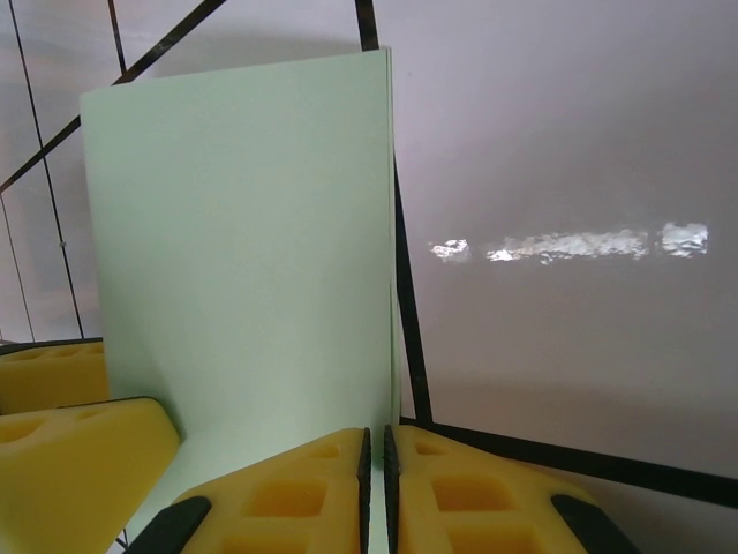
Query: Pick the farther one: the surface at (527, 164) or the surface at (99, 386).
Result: surface at (99, 386)
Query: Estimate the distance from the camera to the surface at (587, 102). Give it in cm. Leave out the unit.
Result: 6.1
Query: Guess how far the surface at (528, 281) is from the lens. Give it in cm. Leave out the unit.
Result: 7.0
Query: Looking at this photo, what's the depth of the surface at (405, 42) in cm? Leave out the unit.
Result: 7.7
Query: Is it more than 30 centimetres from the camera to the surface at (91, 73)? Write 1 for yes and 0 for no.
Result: 0
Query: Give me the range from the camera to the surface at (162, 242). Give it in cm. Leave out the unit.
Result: 10.4
